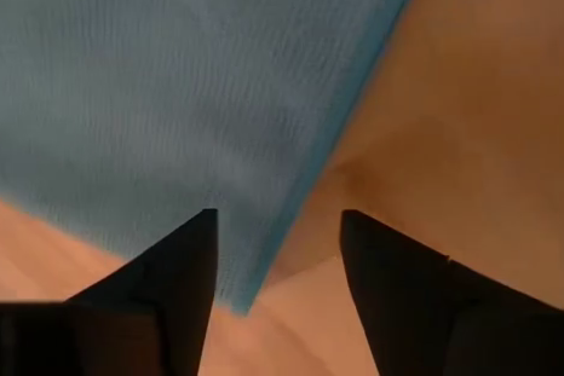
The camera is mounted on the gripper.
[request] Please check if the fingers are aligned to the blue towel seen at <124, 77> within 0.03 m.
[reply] No.
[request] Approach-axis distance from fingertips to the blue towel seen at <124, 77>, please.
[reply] Around 0.023 m.
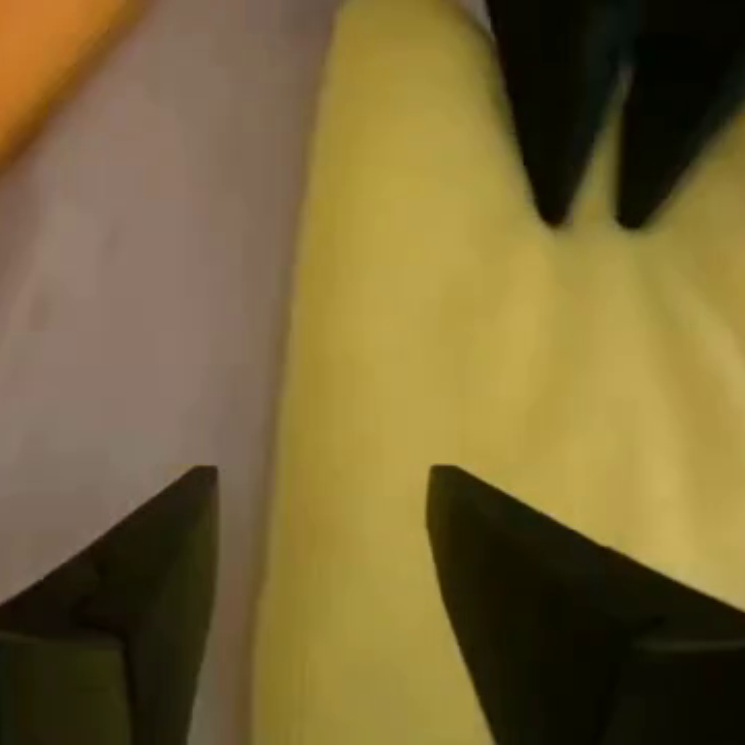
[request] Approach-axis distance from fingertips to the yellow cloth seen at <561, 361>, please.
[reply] Around 0.072 m.
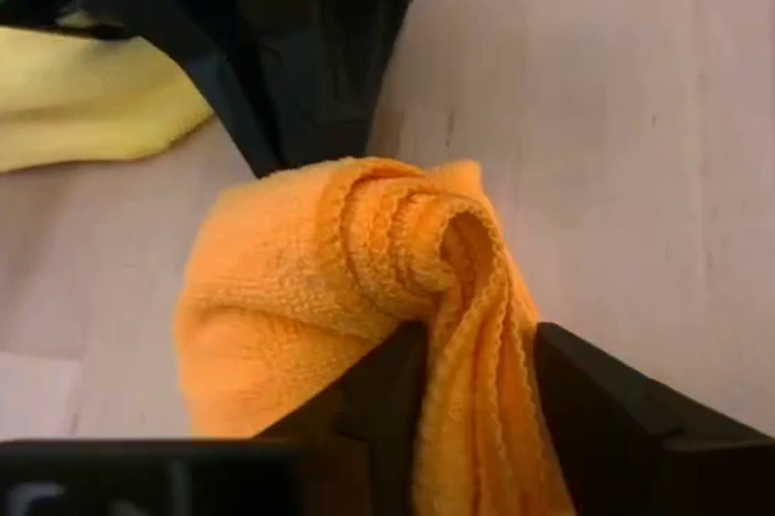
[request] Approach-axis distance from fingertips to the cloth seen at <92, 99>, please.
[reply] Around 0.070 m.
